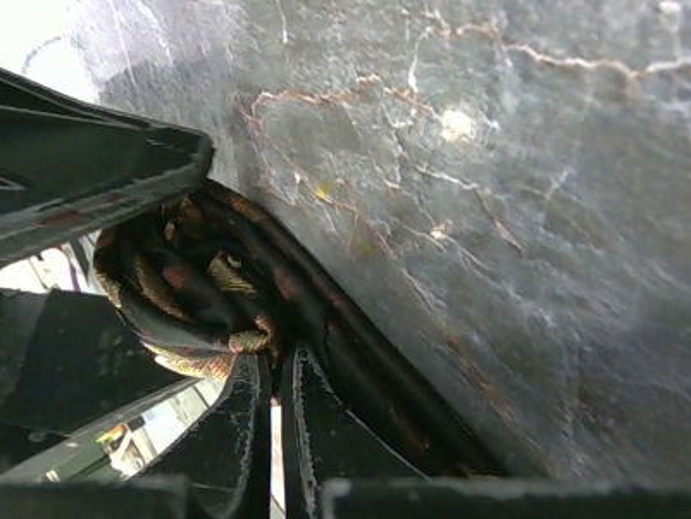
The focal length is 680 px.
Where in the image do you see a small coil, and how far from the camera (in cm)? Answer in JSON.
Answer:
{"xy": [178, 299], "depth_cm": 14.2}

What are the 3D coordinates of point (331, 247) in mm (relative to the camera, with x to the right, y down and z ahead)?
(-3, -2, 124)

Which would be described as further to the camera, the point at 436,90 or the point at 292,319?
the point at 292,319

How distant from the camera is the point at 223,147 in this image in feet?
0.475

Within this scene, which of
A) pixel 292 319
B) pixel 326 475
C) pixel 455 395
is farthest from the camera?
pixel 292 319

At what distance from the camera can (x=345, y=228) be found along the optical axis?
0.117 m

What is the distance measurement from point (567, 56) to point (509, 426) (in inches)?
2.41

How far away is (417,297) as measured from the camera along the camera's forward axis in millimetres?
107

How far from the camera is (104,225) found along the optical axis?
0.128 m

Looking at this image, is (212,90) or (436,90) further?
(212,90)

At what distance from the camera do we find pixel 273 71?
10.9 centimetres

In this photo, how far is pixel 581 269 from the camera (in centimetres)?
7.5

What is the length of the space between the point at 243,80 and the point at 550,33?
6.9 centimetres

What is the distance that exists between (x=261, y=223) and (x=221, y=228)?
12 millimetres

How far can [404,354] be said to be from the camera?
0.123m

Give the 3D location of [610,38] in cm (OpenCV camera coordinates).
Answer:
(2.2, -1.8, 5.8)

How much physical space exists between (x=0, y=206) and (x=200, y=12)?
0.165 ft

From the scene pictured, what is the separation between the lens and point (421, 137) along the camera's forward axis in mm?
86
